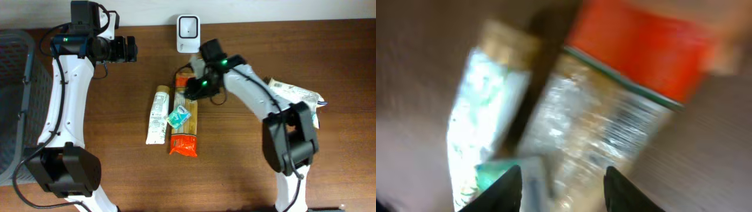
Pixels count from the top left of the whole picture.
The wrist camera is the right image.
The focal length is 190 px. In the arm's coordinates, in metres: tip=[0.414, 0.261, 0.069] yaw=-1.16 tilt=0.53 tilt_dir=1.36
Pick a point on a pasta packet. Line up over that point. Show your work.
Pasta packet: at (611, 118)
Spot straight below the gripper: (589, 147)
Gap right in the image ≈ 0.014 m
Gap up in the image ≈ 0.021 m
Image right, in the arm's axes = (cos(yaw), sin(yaw)) = (cos(-1.16), sin(-1.16)) = (0.399, -0.917)
Image up, in the arm's axes = (-sin(yaw), cos(yaw)) = (0.917, 0.399)
Move = gap right × image right + gap up × image up = 0.014 × (0.399, -0.917) + 0.021 × (0.917, 0.399) = (0.025, -0.004) m
Goal = tip + move = (0.414, 0.261) + (0.025, -0.004) = (0.439, 0.257) m
Length of the move = √(0.025² + (-0.004)²) = 0.025 m
Already lined up (within 0.02 m)? 0.025 ≥ 0.02, so no
